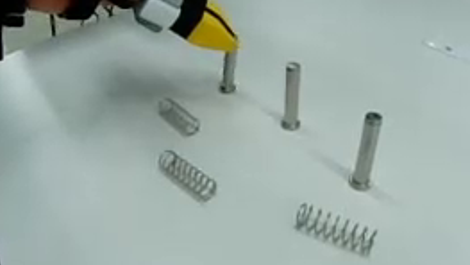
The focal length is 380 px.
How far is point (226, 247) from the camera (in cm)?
22.8
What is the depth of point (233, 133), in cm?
32.5
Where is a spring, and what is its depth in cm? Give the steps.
Position in the image: (347, 235)
Opposite edges: (296, 214), (373, 244)
Size in pixels = √((373 − 296)² + (244 − 214)²) = 83 px
True size ≈ 5.4 cm
Depth = focal length × true size ÷ size in pixels = 380 × 5.4 ÷ 83 = 24.7 cm
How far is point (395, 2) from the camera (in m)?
0.703
